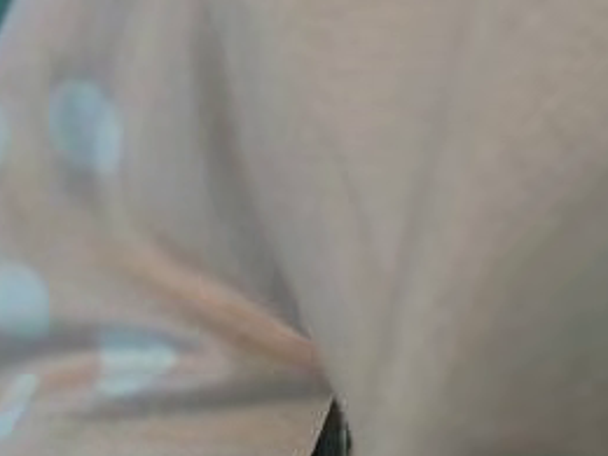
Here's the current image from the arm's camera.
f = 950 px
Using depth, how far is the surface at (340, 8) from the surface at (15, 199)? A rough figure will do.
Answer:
3 inches
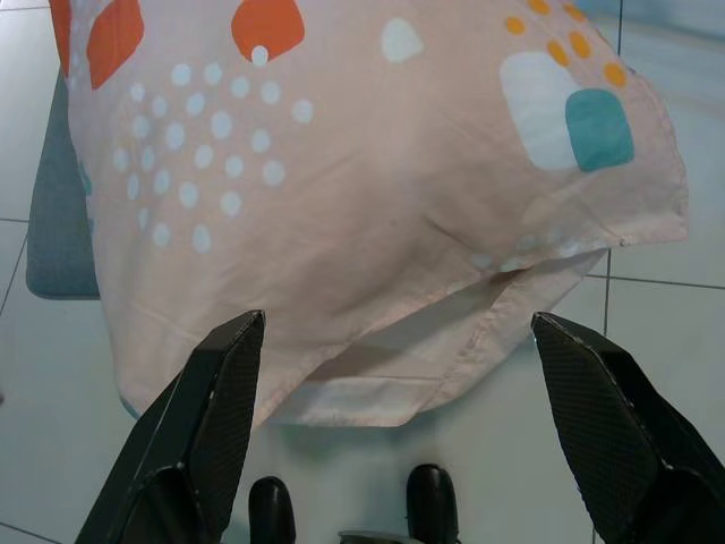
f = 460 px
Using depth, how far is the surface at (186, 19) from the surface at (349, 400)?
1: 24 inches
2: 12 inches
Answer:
2
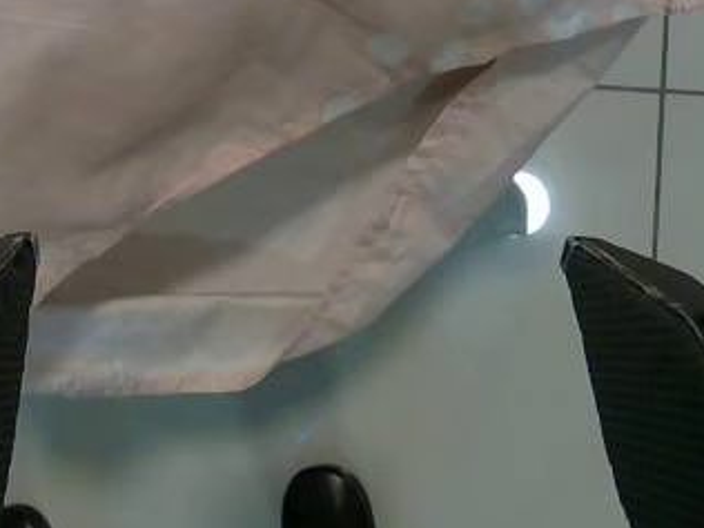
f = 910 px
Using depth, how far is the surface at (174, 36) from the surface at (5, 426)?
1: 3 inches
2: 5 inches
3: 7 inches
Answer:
3
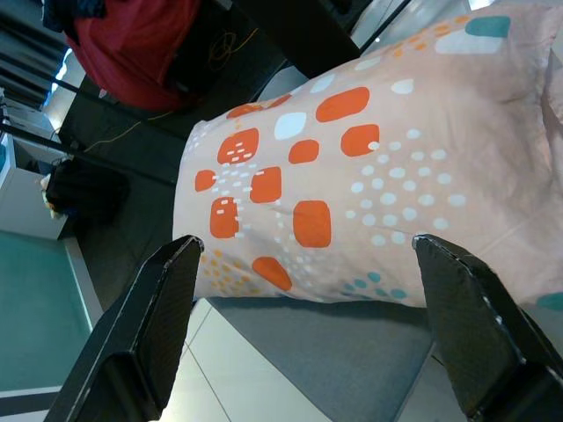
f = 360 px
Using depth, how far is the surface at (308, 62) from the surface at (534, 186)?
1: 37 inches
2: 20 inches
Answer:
2
